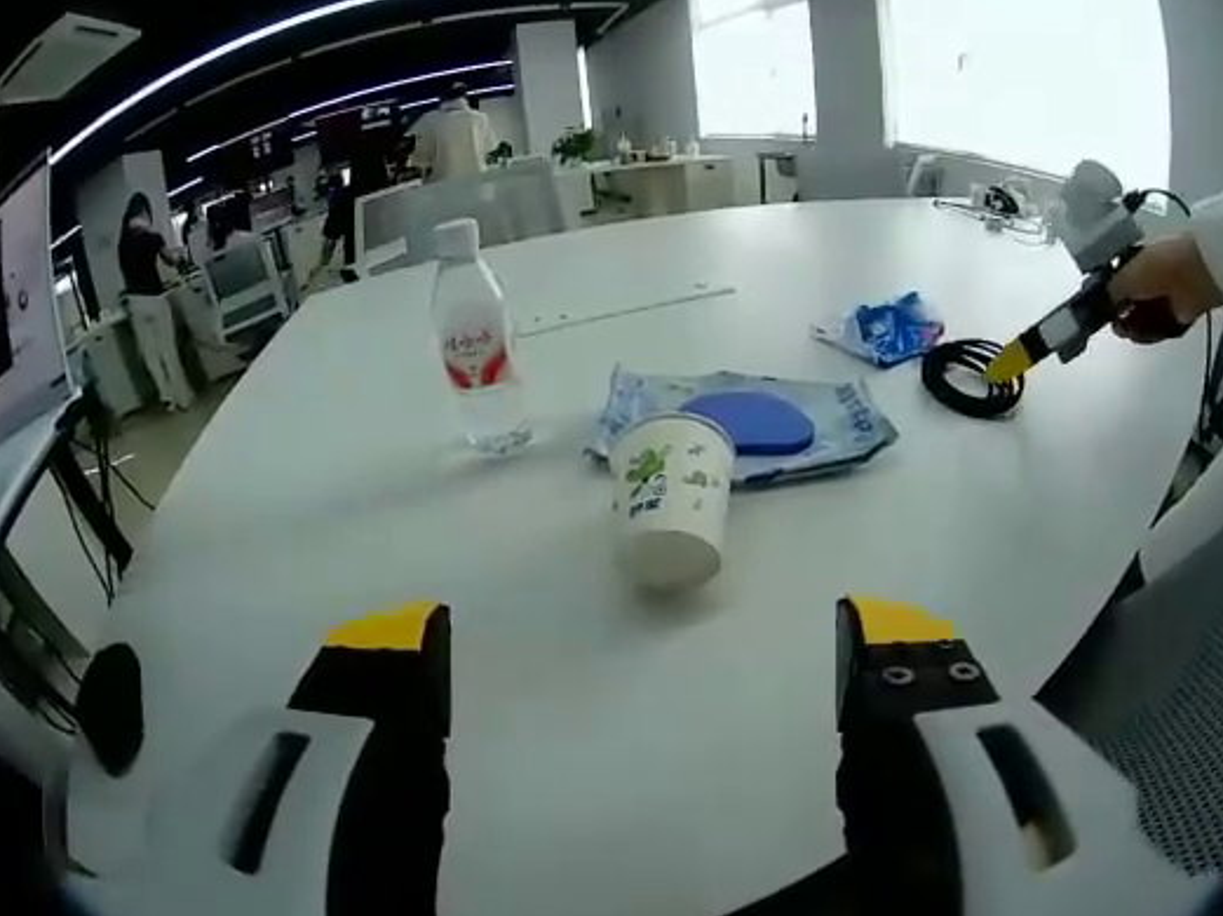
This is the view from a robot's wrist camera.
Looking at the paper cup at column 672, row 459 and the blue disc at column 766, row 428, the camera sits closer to the paper cup.
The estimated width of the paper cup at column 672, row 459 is 5.6 cm.
